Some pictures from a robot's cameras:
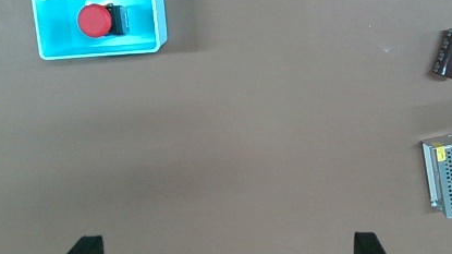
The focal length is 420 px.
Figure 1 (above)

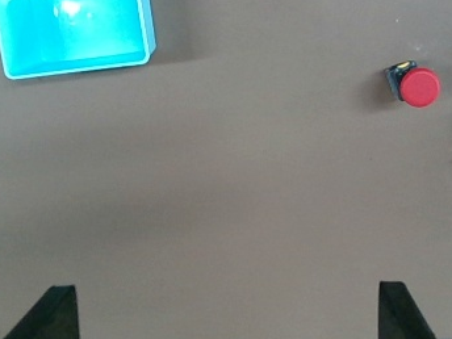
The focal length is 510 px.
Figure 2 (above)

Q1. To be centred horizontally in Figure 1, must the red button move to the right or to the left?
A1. Right

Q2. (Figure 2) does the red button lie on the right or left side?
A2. Right

